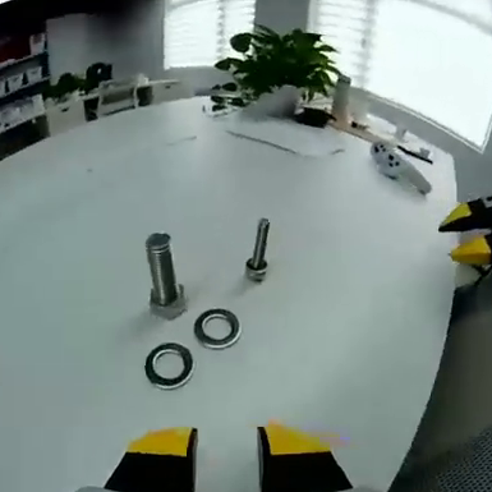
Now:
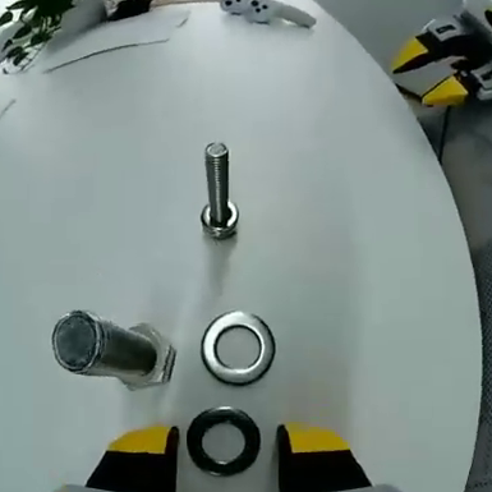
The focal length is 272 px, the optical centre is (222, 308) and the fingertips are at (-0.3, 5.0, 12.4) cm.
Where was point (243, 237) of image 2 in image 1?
[264, 286]
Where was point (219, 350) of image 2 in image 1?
[208, 323]
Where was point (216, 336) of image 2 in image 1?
[211, 316]
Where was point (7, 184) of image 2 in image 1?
[161, 185]
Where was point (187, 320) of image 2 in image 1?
[204, 300]
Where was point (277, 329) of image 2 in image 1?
[249, 334]
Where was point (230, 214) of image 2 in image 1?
[265, 266]
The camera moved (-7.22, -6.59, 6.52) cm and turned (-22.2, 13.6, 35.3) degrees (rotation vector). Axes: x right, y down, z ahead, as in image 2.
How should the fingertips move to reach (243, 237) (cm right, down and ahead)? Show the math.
Same point in image 1: (264, 286)
Lens distortion: small
With the camera's turn undone = (264, 286) rotated by (22.2, -13.6, -35.3) degrees = (146, 174)
Shift in x = 146 − 243 = -97 px
Pixels from centre = 146 − 222 = -76 px
Depth = (focal length × move right − pixels from centre × move ahead) ÷ shift = (272 × (-7.22) − (-76) × 6.52) ÷ (-97) = (-1963.84 − (-495.52)) ÷ (-97) = -1468.32 ÷ (-97) = 15.1 cm
Right of the camera ≈ 1.2 cm
Down from the camera ≈ -4.1 cm
From the fingertips = (right, down, depth) − fingertips = (1.2, -4.1, 15.1) − (-0.3, 5.0, 12.4) = (1.5, -9.1, 2.7) cm
If I closed now, would that point be between the fingertips? no
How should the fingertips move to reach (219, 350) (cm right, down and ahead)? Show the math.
Same point in image 1: (208, 323)
Lens distortion: small
With the camera's turn undone = (208, 323) rotated by (22.2, -13.6, -35.3) degrees = (121, 246)
Shift in y = 246 − 350 = -104 px
Pixels from centre = 246 − 308 = -62 px
Depth = (focal length × move down − pixels from centre × move ahead) ÷ shift = (272 × (-6.59) − (-62) × 6.52) ÷ (-104) = (-1792.48 − (-404.24)) ÷ (-104) = -1388.24 ÷ (-104) = 13.3 cm
Right of the camera = (x − centre x) × depth ÷ focal length = (219 − 222) × 13.3 ÷ 272 = -0.1 cm
Down from the camera = (y − centre y) × depth ÷ focal length = (350 − 308) × 13.3 ÷ 272 = 2.1 cm
From the fingertips = (right, down, depth) − fingertips = (-0.1, 2.1, 13.3) − (-0.3, 5.0, 12.4) = (0.2, -2.9, 0.9) cm
If I closed now, would that point be between the fingertips? no
